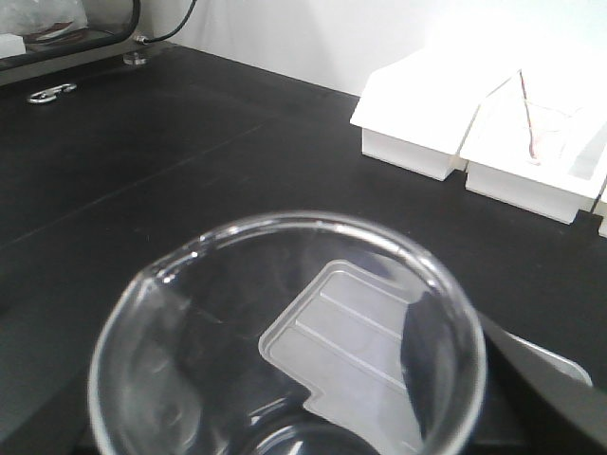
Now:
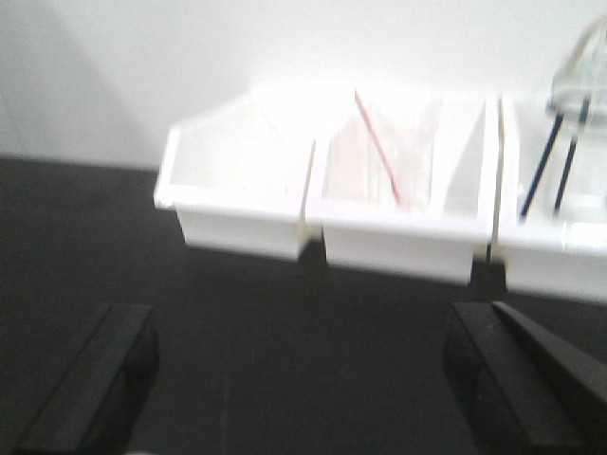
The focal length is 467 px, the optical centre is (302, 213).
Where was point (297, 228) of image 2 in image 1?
[449, 160]
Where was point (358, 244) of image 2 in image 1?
[493, 180]
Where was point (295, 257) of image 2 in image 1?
[442, 177]
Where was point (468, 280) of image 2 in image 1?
[571, 220]
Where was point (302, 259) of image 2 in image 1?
[446, 179]
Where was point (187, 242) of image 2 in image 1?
[363, 150]
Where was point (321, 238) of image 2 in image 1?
[464, 168]
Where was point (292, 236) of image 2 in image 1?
[444, 164]
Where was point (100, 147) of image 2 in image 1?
[293, 62]
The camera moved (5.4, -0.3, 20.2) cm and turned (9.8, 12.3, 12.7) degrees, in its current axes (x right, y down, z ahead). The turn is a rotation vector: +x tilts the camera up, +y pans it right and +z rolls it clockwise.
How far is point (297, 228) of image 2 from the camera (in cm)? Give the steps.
In image 1: (449, 160)
Lens distortion: small
With the camera's turn undone = (449, 160) rotated by (-9.8, -12.3, -12.7) degrees = (338, 222)
Disparity in x = 338 - 297 = 41 px
Pixels from centre = 338 - 302 = 36 px
Depth = (focal length * move right - pixels from centre * move ahead) / disparity = (467 * 5.4 - 36 * 20.2) / 41 = (2521.8 - 727.2) / 41 = 1794.6 / 41 = 43.8 cm
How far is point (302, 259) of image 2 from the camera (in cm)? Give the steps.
In image 1: (446, 179)
Lens distortion: small
With the camera's turn undone = (446, 179) rotated by (-9.8, -12.3, -12.7) degrees = (340, 240)
Disparity in x = 340 - 302 = 38 px
Pixels from centre = 340 - 302 = 38 px
Depth = (focal length * move right - pixels from centre * move ahead) / disparity = (467 * 5.4 - 38 * 20.2) / 38 = (2521.8 - 767.6) / 38 = 1754.2 / 38 = 46.2 cm
